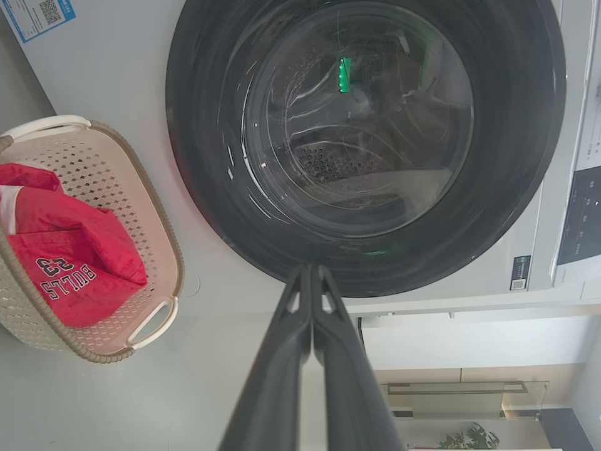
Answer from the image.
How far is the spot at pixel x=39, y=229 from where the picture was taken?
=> Depth: 0.266m.
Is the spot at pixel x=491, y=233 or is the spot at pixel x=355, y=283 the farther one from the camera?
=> The spot at pixel x=355, y=283 is farther.
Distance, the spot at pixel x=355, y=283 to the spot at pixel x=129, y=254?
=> 0.267m or so.
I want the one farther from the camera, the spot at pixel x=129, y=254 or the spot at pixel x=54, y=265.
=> Probably the spot at pixel x=129, y=254.
